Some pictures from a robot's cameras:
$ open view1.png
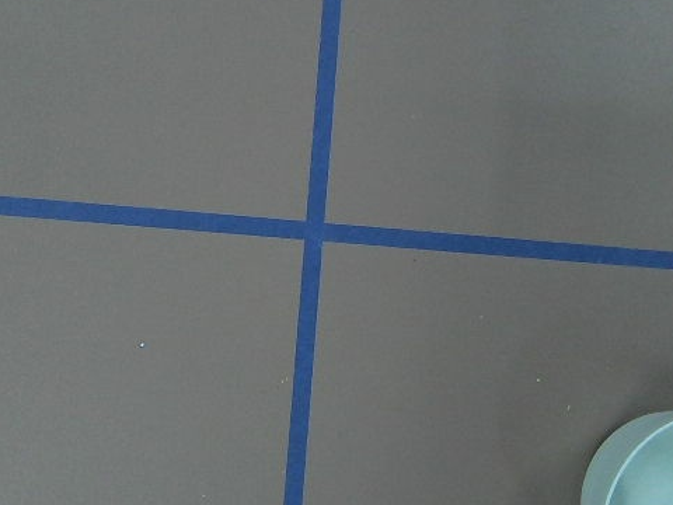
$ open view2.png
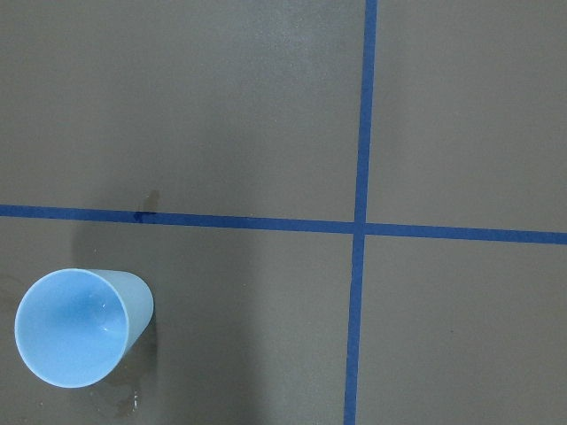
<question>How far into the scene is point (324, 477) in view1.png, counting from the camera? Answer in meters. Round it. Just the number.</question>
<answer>0.36</answer>
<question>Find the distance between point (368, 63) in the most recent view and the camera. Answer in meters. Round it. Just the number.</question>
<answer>0.35</answer>
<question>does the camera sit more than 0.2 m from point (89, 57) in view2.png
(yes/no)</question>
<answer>yes</answer>
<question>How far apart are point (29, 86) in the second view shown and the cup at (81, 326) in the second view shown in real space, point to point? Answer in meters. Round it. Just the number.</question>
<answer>0.21</answer>
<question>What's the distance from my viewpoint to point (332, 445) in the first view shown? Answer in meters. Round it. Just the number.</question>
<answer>0.36</answer>
